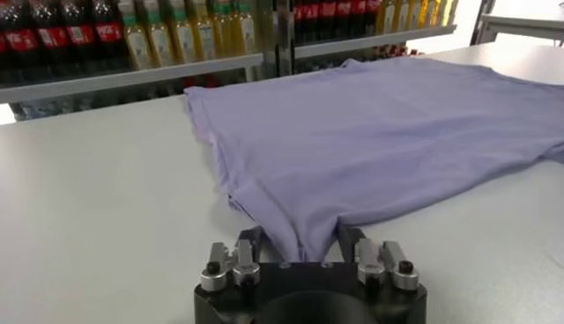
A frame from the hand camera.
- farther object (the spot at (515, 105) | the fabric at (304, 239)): spot at (515, 105)
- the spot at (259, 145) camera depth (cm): 35
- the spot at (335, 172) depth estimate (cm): 29
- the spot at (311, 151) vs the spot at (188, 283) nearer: spot at (188, 283)
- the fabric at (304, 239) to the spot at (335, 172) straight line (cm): 8
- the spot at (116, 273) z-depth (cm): 21
